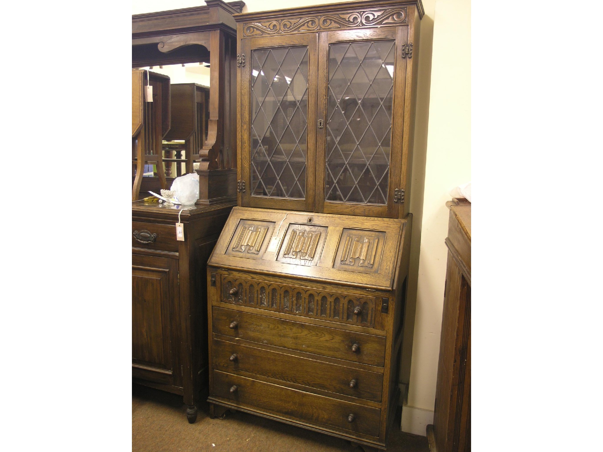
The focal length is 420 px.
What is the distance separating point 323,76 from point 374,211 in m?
0.69

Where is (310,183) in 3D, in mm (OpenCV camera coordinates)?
(47, -214, 2127)

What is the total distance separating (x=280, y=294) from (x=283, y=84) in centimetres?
104

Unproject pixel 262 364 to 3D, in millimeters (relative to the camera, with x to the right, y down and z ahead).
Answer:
(-189, 676, 2062)

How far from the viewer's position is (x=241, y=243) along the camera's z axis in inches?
83.2

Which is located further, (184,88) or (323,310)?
(184,88)

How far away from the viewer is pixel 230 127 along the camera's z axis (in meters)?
2.51

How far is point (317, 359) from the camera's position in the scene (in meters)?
1.95

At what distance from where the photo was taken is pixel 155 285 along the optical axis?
7.20 ft

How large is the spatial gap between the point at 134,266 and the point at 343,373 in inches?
47.6

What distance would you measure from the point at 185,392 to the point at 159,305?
0.48 meters

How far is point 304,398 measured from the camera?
2.01m

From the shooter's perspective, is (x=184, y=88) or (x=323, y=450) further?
(x=184, y=88)

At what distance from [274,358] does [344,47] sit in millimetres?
1509

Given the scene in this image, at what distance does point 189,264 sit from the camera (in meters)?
2.11

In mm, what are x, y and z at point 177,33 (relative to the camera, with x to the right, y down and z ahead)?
(-686, -1067, 2346)

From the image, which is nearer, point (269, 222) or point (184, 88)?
point (269, 222)

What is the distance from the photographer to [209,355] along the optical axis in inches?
85.4

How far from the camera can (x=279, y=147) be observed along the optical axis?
2.19 metres

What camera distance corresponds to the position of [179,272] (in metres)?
2.12

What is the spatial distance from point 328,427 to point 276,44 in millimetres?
1856
